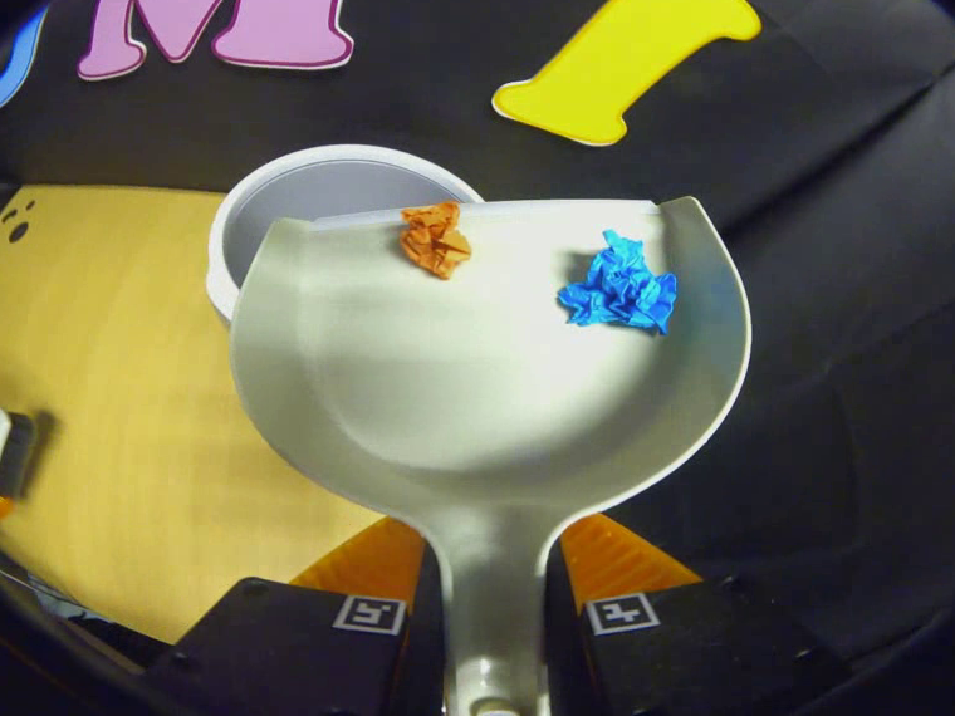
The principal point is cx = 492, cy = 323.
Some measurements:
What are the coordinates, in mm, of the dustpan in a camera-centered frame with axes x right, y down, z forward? -11, 25, 165
